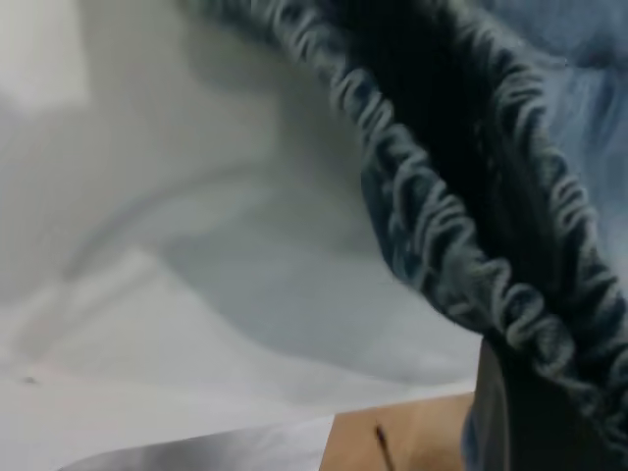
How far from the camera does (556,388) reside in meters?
0.106

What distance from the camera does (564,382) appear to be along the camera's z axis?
0.108m

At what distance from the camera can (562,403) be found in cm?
10.2

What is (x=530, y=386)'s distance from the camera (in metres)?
0.104

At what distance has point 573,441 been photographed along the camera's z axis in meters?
0.090

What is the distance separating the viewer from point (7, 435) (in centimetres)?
25.3
